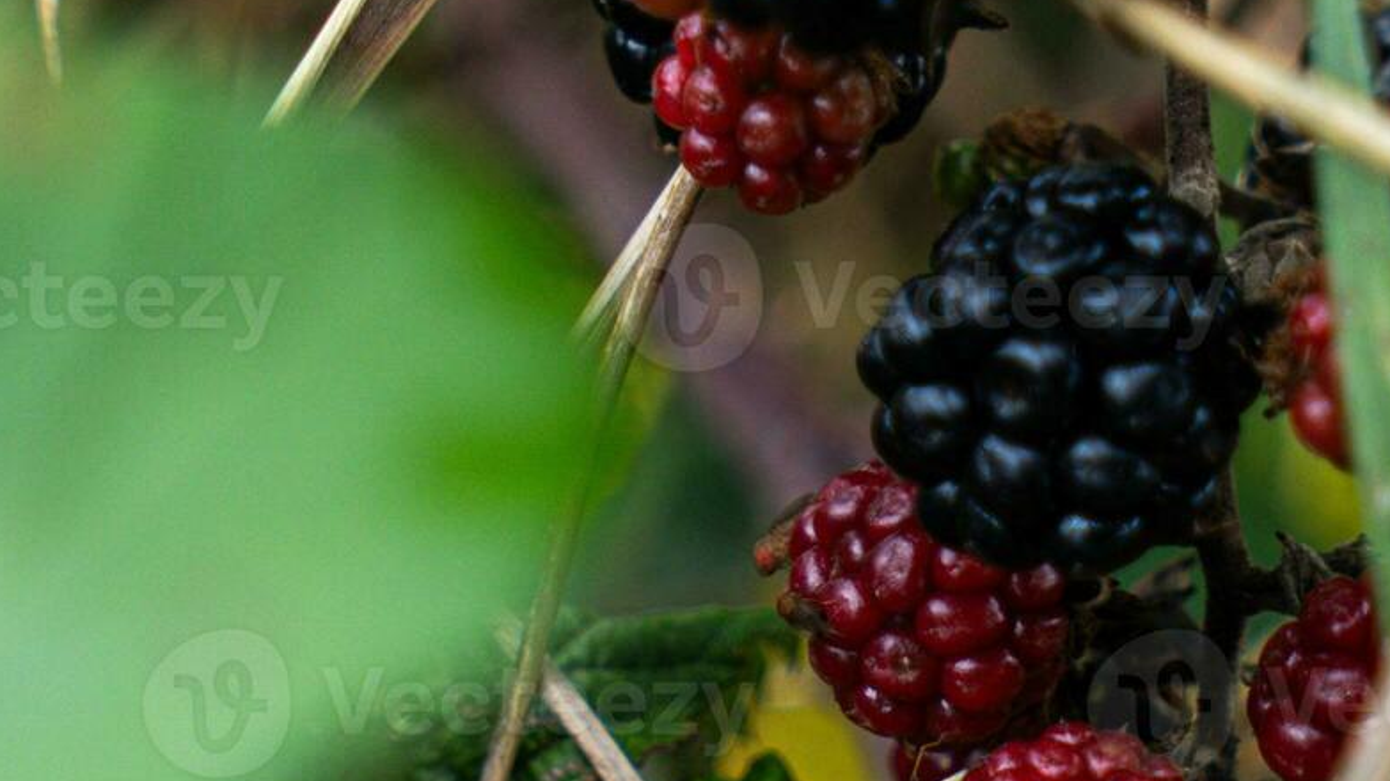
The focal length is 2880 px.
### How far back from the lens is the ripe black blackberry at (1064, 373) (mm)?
140 millimetres

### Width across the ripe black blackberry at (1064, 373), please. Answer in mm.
18 millimetres

